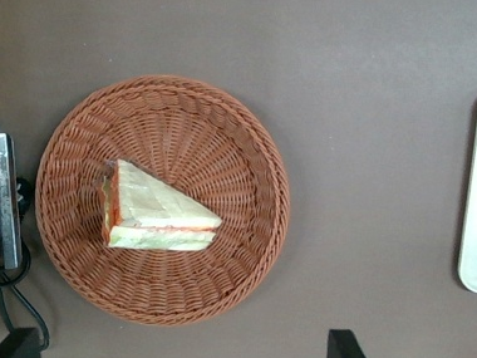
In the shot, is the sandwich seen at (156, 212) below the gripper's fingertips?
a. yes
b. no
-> b
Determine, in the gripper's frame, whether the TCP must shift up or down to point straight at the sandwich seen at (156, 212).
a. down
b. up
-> a
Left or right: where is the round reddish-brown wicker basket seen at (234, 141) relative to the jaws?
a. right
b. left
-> a
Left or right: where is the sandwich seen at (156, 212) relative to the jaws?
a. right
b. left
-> b
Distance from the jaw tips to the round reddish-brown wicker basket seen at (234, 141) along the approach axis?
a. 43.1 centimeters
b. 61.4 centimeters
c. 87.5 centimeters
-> a
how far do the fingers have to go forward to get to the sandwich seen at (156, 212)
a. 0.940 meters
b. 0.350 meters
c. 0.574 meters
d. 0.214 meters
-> b
